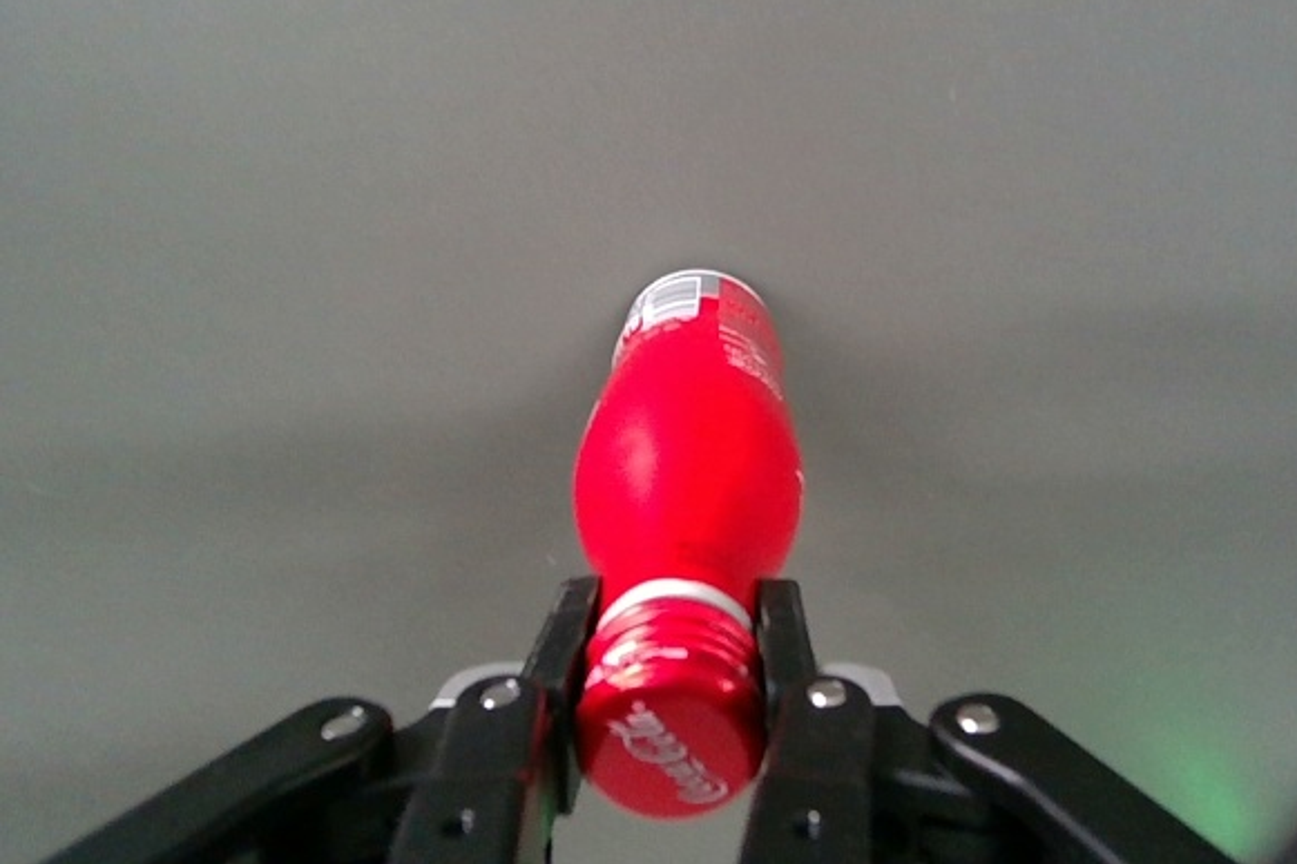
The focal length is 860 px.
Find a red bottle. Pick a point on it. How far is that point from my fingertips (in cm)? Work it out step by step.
Where the fingertips would meet: pixel (670, 627), depth ≈ 15.5 cm
Red bottle: pixel (686, 463), depth ≈ 16.2 cm
Ahead = object depth − fingertip depth = 16.2 − 15.5 = 0.7 cm
Right of the fingertips ≈ 0.3 cm
Down from the fingertips ≈ -2.9 cm
Straight-line distance = √(ahead² + right² + down²) = √(0.7² + 0.3² + (-2.9)²) = 3.0 cm
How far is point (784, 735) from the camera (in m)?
0.100
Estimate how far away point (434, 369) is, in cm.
29.9
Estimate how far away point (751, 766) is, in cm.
12.1
